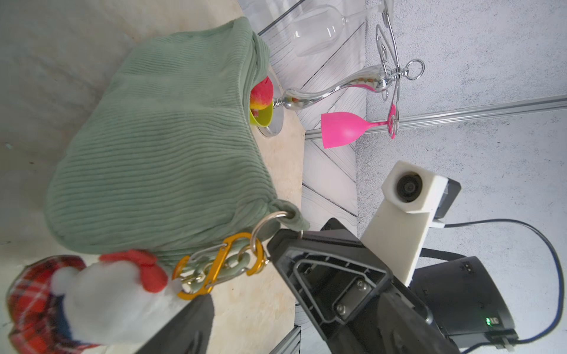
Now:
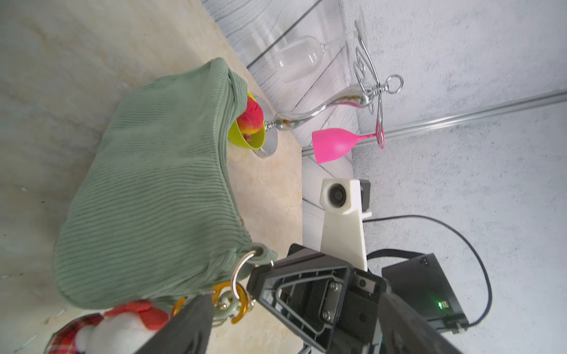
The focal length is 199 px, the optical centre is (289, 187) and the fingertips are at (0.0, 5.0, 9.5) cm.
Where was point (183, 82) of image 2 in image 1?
[201, 39]
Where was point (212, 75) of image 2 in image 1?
[235, 33]
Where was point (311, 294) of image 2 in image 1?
[332, 280]
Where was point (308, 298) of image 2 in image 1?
[327, 281]
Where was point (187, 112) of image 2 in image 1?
[206, 68]
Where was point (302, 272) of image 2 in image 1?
[331, 256]
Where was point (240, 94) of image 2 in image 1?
[263, 58]
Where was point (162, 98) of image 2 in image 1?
[178, 52]
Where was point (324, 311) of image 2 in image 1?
[340, 304]
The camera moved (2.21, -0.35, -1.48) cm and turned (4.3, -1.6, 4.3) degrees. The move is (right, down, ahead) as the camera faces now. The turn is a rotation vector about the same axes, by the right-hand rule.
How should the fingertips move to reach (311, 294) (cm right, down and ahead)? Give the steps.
Same point in image 1: (332, 280)
Lens distortion: small
Without the rotation = (332, 280) rotated by (-4.3, 1.6, -4.3) degrees = (347, 296)
Parallax in x = 347 − 311 = 36 px
Pixels from centre = 347 − 289 = 58 px
Depth = (focal length × move right − pixels from centre × move ahead) ÷ parallax = (199 × 2.21 − 58 × (-1.48)) ÷ 36 = (439.79 − (-85.84)) ÷ 36 = 525.63 ÷ 36 = 14.6 cm
Right of the camera ≈ 1.6 cm
Down from the camera ≈ 7.4 cm
Offset = (right, down, depth) − fingertips = (1.6, 7.4, 14.6) − (0.0, 5.0, 9.5) = (1.6, 2.4, 5.1) cm
Between the fingers? no
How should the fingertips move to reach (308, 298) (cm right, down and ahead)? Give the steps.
Same point in image 1: (327, 281)
Lens distortion: small
Without the rotation = (327, 281) rotated by (-4.3, 1.6, -4.3) degrees = (342, 297)
Parallax in x = 342 − 308 = 34 px
Pixels from centre = 342 − 289 = 53 px
Depth = (focal length × move right − pixels from centre × move ahead) ÷ parallax = (199 × 2.21 − 53 × (-1.48)) ÷ 34 = (439.79 − (-78.44)) ÷ 34 = 518.23 ÷ 34 = 15.2 cm
Right of the camera ≈ 1.4 cm
Down from the camera ≈ 7.9 cm
Offset = (right, down, depth) − fingertips = (1.4, 7.9, 15.2) − (0.0, 5.0, 9.5) = (1.4, 2.9, 5.7) cm
Between the fingers? no
